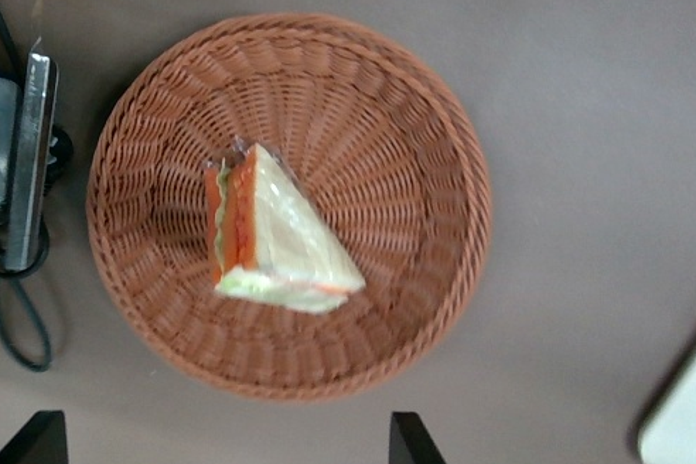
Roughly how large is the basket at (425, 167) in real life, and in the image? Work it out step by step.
Physical size ≈ 28.8 cm
Opposite edges: (87, 207), (490, 207)
Size in the image = 490 − 87 = 403 px
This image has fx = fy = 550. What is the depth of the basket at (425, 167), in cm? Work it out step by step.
Depth = focal length × physical size / size in the image = 550 × 28.8 / 403 = 39.3 cm
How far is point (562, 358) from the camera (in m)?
0.477
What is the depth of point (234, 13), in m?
0.404
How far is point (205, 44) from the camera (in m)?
0.358
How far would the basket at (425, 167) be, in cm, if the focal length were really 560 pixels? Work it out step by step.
Depth = focal length × physical size / size in the image = 560 × 28.8 / 403 = 40.0 cm
